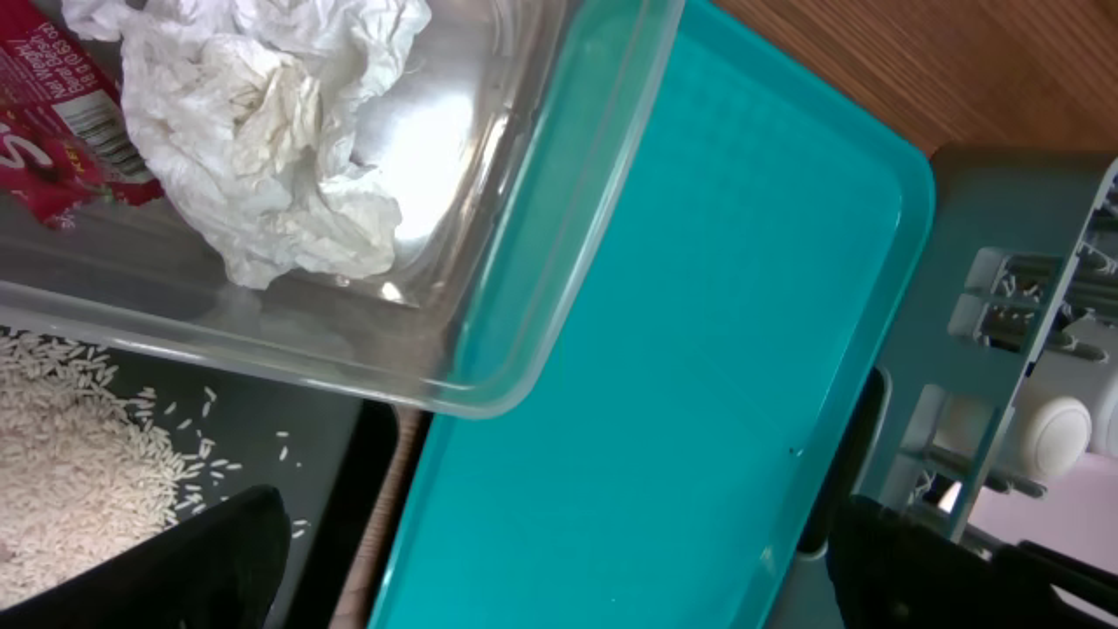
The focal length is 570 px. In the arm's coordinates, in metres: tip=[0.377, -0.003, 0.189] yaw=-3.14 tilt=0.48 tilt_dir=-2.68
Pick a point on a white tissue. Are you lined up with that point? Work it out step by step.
White tissue: pixel (254, 72)
Going straight down, the gripper lands at: (380, 293)
Error right in the picture ≈ -0.042 m
Error up in the picture ≈ 0.086 m
Picture right, in the arm's axes = (cos(yaw), sin(yaw)) = (cos(-3.14), sin(-3.14)) = (-1.000, -0.002)
Picture up, in the arm's axes = (-sin(yaw), cos(yaw)) = (0.002, -1.000)
Move = error right · picture right + error up · picture up = -0.042 · (-1.000, -0.002) + 0.086 · (0.002, -1.000) = (0.042, -0.086) m
Target = tip + move = (0.377, -0.003) + (0.042, -0.086) = (0.419, -0.089) m
Length of the move = √(0.042² + (-0.086)²) = 0.096 m
Lined up (within 0.02 m)? 0.096 ≥ 0.02, so no
